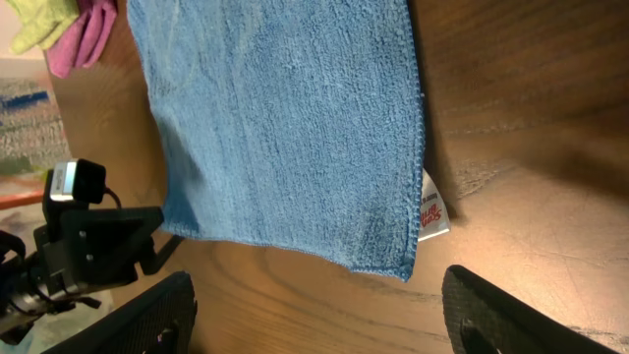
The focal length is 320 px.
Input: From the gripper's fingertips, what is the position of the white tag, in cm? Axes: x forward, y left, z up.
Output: 5.0, -5.7, 1.4
